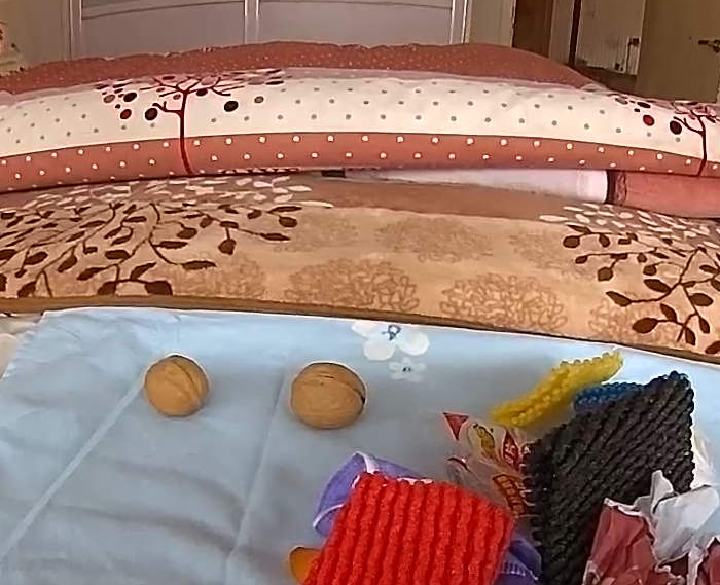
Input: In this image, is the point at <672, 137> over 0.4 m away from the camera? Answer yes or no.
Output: Yes.
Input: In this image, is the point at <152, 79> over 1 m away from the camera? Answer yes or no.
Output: No.
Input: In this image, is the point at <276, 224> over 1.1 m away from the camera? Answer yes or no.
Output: No.
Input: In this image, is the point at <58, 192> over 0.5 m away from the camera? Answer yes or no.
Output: Yes.
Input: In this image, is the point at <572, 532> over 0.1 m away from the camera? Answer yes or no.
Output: Yes.
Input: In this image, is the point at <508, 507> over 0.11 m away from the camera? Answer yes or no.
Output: Yes.
